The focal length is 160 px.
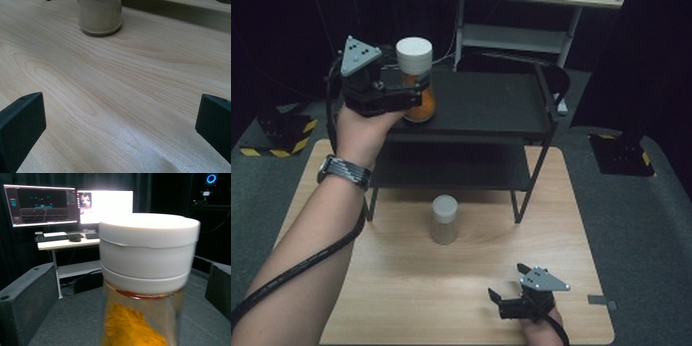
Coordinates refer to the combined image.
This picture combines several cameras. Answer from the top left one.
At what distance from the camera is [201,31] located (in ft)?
1.029

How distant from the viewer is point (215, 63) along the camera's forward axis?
0.802ft

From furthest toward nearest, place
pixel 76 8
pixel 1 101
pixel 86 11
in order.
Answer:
pixel 76 8 > pixel 86 11 > pixel 1 101

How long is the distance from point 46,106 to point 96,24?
0.587ft

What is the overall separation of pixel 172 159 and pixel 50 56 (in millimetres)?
233

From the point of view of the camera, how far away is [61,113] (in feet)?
0.600

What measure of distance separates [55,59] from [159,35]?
0.645 ft

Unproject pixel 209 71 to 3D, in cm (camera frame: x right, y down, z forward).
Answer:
(13.5, -2.1, 23.3)

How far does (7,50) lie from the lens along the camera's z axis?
27.7 centimetres

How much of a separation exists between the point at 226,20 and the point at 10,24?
0.481m

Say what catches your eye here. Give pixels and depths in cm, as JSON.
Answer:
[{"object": "wood grain", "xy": [97, 94], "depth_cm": 20.4}]

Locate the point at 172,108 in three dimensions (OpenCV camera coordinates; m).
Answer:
(0.066, 0.026, 0.188)

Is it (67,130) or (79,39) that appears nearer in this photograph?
(67,130)

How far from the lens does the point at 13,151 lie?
6.0cm

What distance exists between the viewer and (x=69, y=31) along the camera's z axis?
1.056ft

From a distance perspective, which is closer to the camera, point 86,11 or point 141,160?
point 141,160

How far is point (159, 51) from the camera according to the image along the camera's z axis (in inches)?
10.55

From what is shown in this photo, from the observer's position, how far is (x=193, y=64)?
24.4 cm
